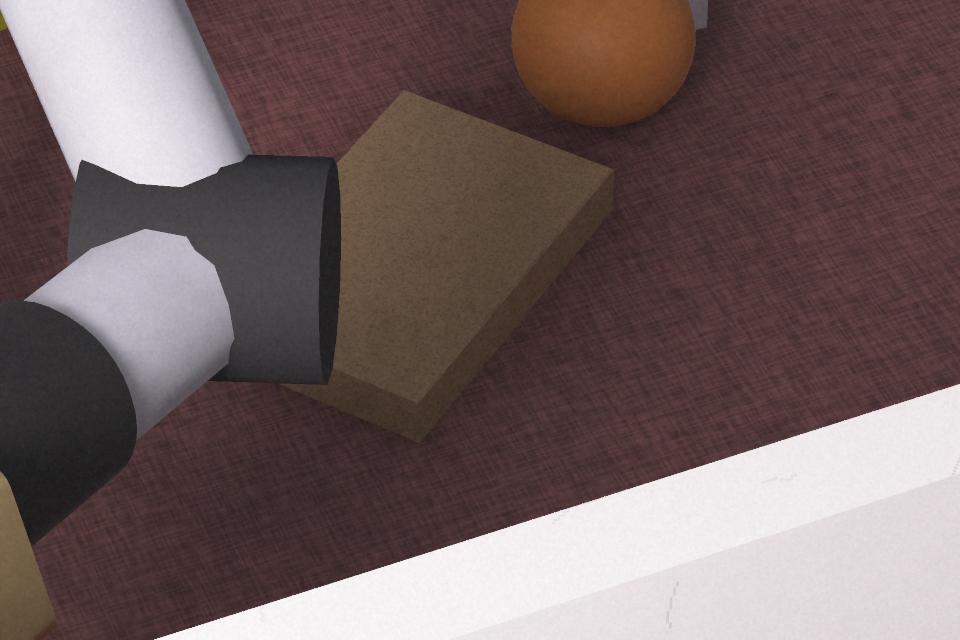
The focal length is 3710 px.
### How much distance separates the camera from the box at x=445, y=254?
A. 1.36 m
B. 0.81 m
A

### Between the surface at x=116, y=73 and the box at x=445, y=254, what's the distance?
A. 0.35 m
B. 0.21 m
C. 0.56 m
A

### Give the depth of the surface at x=116, y=73 relative to the camera.
A. 0.46 m
B. 0.30 m
C. 0.69 m
D. 1.03 m
D

### Range to the surface at x=199, y=150?
A. 4.22 m
B. 2.09 m
C. 1.03 m
C

### How far is the surface at x=526, y=282 from where the picture was taken?
A. 1.36 m
B. 0.85 m
A

### How far is the surface at x=526, y=282 located from the surface at x=137, y=340?
A. 0.13 m
B. 0.38 m
C. 0.23 m
B

### So how far away from us is the surface at x=143, y=578 in this picture?
A. 2.43 m
B. 0.68 m
C. 1.28 m
D. 4.61 m
C

### How much is the distance from the surface at x=143, y=578 to the surface at x=279, y=13?
A. 0.61 m
B. 0.15 m
C. 0.31 m
C

